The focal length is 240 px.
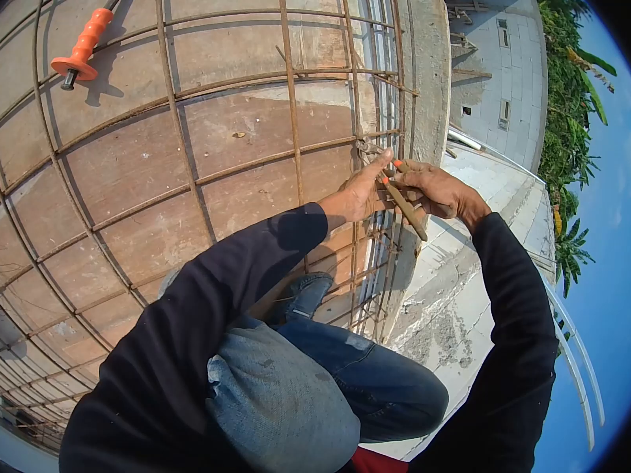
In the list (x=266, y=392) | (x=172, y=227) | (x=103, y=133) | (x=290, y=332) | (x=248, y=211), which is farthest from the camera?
(x=290, y=332)

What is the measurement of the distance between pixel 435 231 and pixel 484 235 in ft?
4.92

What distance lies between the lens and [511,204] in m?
2.08

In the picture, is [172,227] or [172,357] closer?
[172,357]

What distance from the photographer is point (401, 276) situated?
71.8 cm

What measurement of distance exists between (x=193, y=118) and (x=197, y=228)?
0.18m

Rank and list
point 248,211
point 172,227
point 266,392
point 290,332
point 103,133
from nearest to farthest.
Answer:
point 266,392 < point 103,133 < point 172,227 < point 248,211 < point 290,332

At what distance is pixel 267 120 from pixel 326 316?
1.972 ft

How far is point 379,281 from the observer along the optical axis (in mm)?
835

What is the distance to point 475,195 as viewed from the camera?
27.9cm

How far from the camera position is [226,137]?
33.2 cm

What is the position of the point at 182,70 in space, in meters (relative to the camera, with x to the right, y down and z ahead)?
(-0.178, -0.233, 0.240)

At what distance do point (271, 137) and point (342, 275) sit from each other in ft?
1.45

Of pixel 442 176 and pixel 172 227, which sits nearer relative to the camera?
pixel 442 176

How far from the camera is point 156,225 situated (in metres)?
0.33

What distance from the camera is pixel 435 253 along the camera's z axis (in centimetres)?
143.7

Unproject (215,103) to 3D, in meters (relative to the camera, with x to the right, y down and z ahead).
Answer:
(-0.142, -0.197, 0.295)

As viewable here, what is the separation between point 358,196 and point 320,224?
0.268 feet

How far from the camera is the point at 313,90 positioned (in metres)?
0.37

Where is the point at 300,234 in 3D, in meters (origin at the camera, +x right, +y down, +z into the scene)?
(-0.020, -0.003, 0.325)

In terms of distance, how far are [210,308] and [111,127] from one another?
0.918 feet

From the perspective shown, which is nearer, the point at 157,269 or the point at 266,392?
the point at 266,392

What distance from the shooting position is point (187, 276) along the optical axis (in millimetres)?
238
